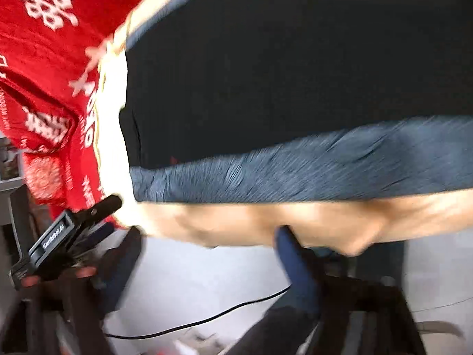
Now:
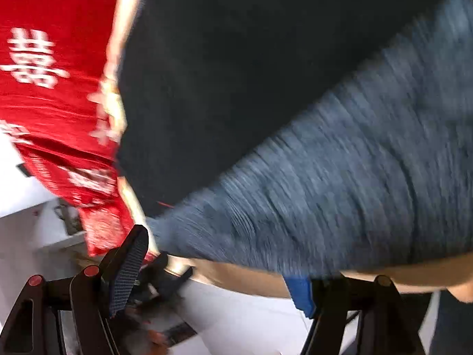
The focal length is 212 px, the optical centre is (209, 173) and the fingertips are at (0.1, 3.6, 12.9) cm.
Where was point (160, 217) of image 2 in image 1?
[158, 170]
